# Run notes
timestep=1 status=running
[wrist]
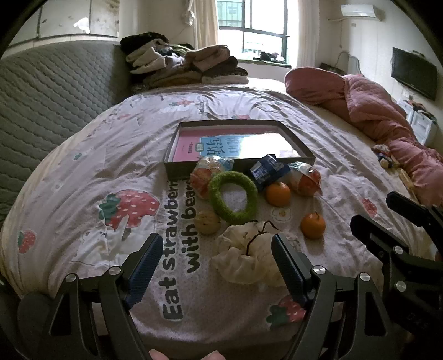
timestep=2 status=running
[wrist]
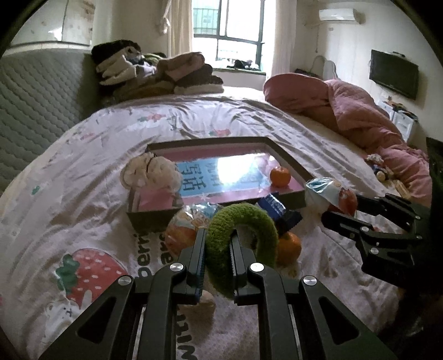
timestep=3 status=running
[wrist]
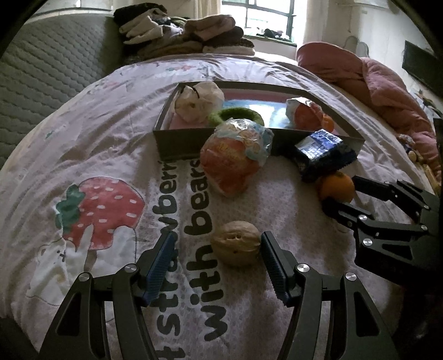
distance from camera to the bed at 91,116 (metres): 0.27
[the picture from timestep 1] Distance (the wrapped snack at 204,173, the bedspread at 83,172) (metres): 0.32
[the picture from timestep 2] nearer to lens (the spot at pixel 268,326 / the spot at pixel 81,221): spot at pixel 268,326
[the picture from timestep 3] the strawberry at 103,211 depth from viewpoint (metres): 0.13
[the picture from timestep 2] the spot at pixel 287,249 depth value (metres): 0.17
